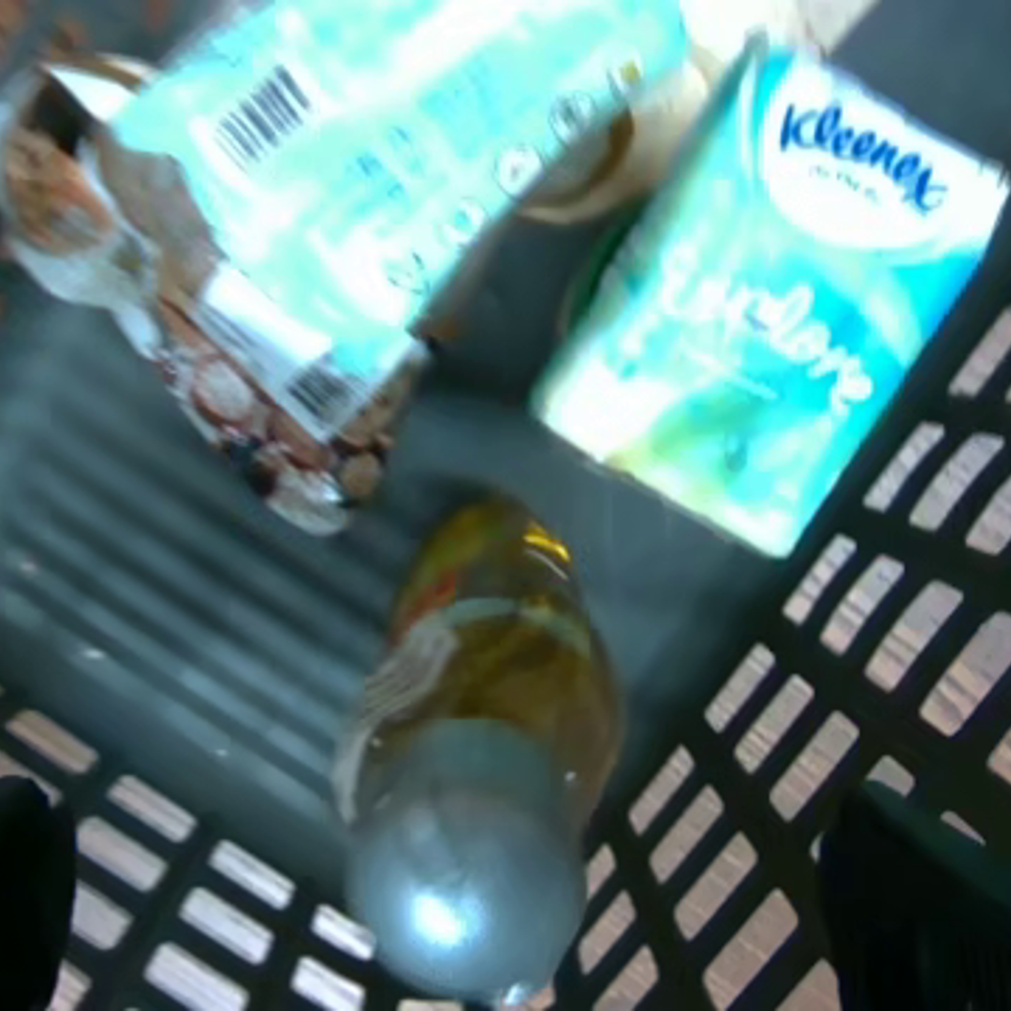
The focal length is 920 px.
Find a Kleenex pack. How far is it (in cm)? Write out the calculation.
Position in the image: (776, 282)
Endpoints: (649, 488), (895, 109)
Size in the image = sqrt((895 - 649)^2 + (488 - 109)^2) = 452 px
Real size ≈ 7.3 cm
Distance from the camera = focal length * real size / size in the image = 920 * 7.3 / 452 = 14.9 cm
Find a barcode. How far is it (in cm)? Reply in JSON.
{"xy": [265, 119], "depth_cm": 20.6}
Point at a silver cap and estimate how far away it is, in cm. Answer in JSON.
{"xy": [470, 877], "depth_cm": 10.5}
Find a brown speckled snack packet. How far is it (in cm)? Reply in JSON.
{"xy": [217, 369], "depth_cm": 25.2}
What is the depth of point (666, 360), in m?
0.156
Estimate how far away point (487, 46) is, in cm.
21.4
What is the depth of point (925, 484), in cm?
22.6
